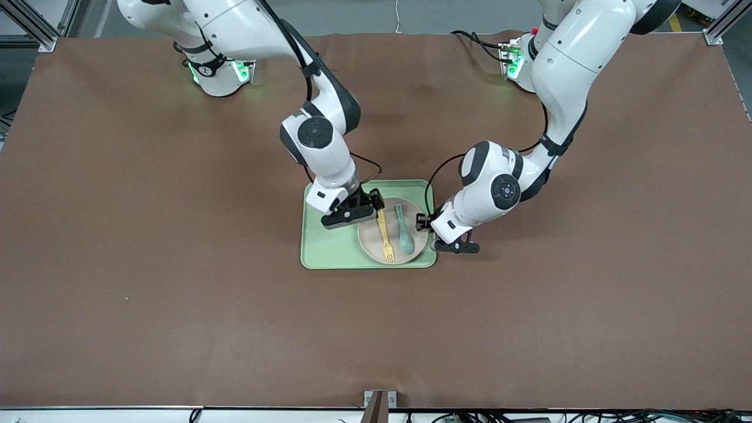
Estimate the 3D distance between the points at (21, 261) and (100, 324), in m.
0.319
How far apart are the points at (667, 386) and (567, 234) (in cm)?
43.6
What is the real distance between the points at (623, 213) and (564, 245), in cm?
21.1
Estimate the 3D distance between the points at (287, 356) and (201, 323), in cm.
25.4
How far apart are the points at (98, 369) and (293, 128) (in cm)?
82.9
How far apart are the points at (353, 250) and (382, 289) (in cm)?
13.7
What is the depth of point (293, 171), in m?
1.204
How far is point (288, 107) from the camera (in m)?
1.288
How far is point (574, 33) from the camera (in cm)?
63.9
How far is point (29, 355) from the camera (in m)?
1.015
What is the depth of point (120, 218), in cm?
115.5
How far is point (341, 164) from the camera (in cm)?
76.5
